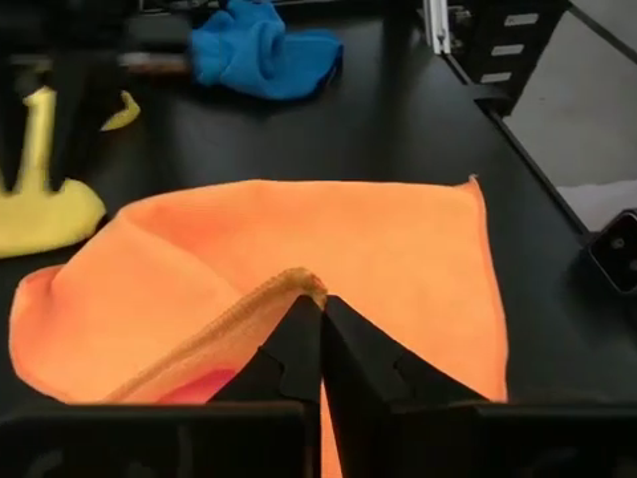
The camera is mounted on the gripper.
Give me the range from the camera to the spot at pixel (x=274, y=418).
Maybe 0.035 m.

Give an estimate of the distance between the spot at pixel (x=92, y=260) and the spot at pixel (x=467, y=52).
I'd say 0.573 m.

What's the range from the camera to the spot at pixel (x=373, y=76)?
I'd say 0.454 m.

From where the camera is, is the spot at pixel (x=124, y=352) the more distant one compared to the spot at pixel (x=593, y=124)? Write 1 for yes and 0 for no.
0

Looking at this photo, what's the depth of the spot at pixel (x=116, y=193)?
0.337 m from the camera.

